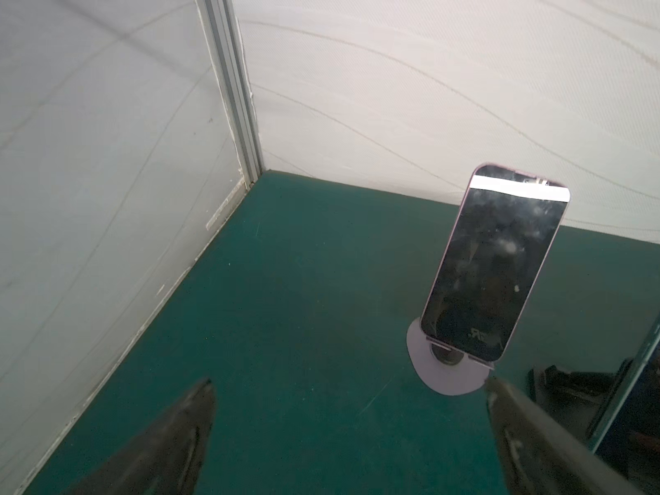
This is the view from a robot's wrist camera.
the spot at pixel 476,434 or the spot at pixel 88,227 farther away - The spot at pixel 88,227.
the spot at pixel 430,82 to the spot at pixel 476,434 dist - 37.2 cm.
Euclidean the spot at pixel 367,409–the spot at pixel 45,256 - 30.7 cm.
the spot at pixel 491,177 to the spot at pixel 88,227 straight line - 36.6 cm.
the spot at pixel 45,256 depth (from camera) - 25.5 cm.
